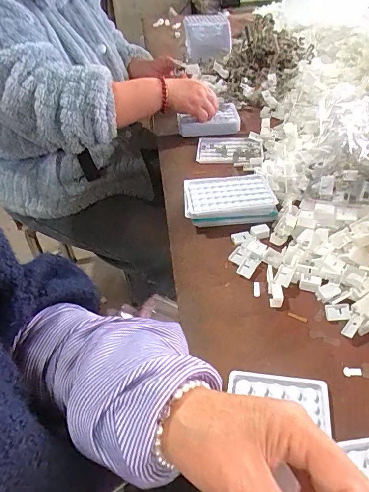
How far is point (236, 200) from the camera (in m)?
0.545
